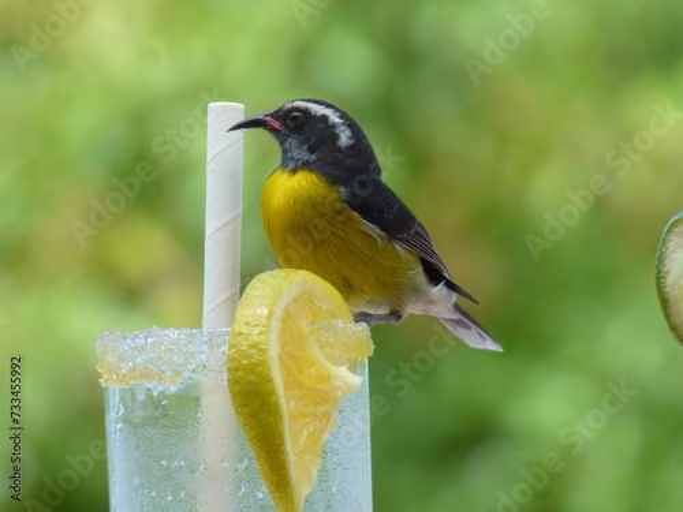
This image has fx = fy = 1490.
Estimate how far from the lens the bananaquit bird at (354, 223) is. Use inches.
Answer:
19.0 inches
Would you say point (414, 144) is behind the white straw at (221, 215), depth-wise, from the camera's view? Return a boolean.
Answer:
true
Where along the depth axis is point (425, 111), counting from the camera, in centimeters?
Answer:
61.5 centimeters
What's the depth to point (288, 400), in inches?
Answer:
13.5 inches
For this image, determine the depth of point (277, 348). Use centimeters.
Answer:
34.1 centimeters
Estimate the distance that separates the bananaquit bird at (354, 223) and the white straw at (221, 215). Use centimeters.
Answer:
12.5 centimeters
